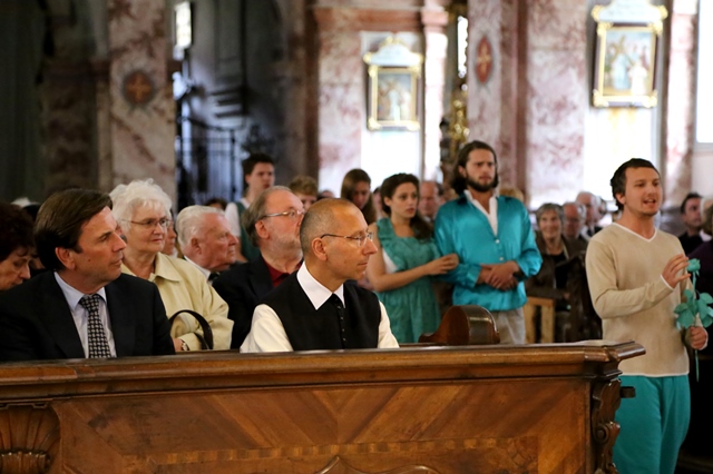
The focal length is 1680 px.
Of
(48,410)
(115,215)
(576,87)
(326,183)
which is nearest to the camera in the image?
(48,410)

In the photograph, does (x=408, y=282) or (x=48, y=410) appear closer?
(x=48, y=410)

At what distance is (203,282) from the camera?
7.07 metres

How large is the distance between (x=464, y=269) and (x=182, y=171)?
2333 centimetres

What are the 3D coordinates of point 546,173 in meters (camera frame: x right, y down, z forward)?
(1.99, -0.67, 17.61)

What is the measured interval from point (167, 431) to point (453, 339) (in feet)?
4.98

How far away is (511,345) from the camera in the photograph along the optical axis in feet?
16.3

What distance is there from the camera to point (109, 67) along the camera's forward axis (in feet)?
67.5

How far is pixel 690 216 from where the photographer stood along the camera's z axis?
1434cm

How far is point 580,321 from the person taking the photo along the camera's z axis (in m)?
9.19

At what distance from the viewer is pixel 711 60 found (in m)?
18.2

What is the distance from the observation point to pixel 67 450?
14.2ft

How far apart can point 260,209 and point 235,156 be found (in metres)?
24.4

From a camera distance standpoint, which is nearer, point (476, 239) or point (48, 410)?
point (48, 410)

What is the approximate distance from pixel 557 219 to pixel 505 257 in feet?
10.9

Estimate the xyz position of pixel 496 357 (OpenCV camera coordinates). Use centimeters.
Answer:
(40, 34, 480)

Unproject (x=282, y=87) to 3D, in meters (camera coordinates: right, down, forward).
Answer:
(-1.20, -2.43, 27.28)

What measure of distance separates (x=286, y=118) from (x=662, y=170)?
9.82 metres

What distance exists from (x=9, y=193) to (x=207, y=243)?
1692 centimetres

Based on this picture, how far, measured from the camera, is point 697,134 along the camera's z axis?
59.9ft

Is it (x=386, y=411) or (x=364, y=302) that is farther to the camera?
(x=364, y=302)

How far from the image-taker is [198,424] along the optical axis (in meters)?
4.50

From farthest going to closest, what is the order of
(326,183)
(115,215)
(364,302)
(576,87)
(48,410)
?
(326,183)
(576,87)
(115,215)
(364,302)
(48,410)
